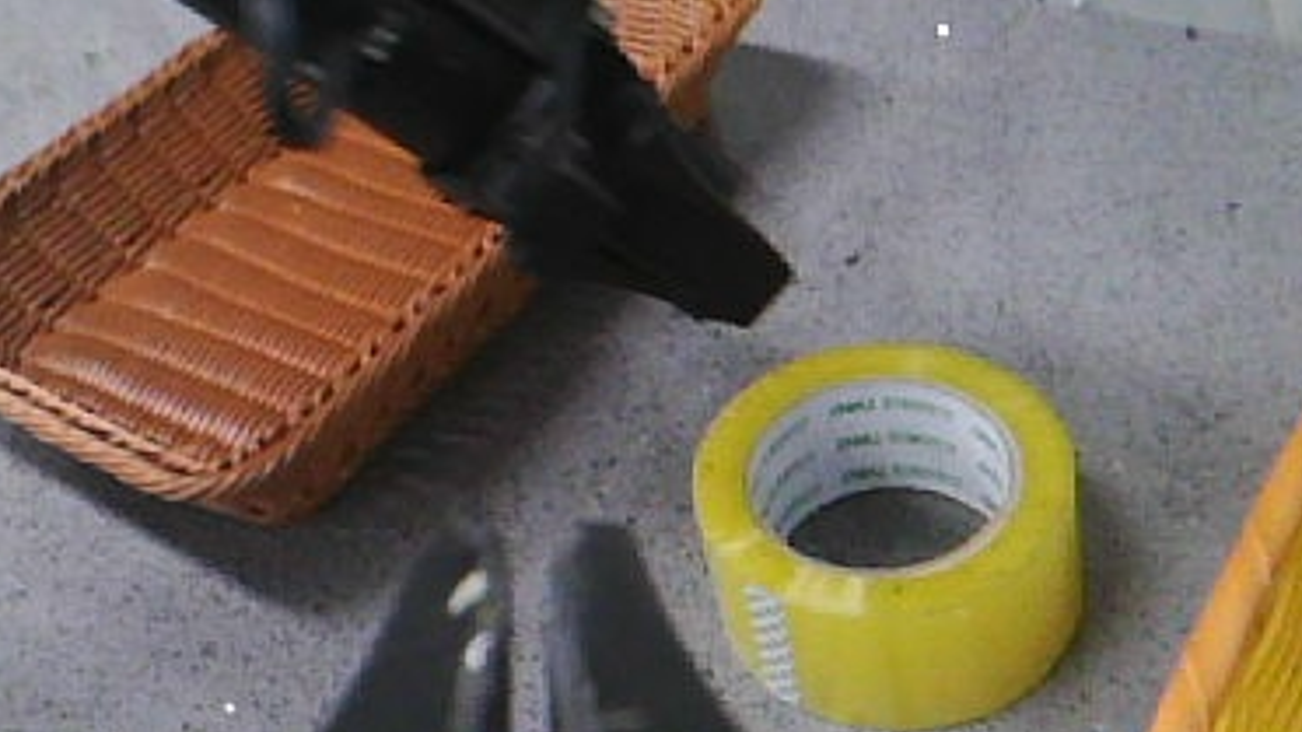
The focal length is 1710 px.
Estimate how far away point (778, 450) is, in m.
0.543
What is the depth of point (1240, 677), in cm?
41.2
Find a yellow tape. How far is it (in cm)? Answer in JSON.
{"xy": [932, 642], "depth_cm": 47.4}
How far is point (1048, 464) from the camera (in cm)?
49.9
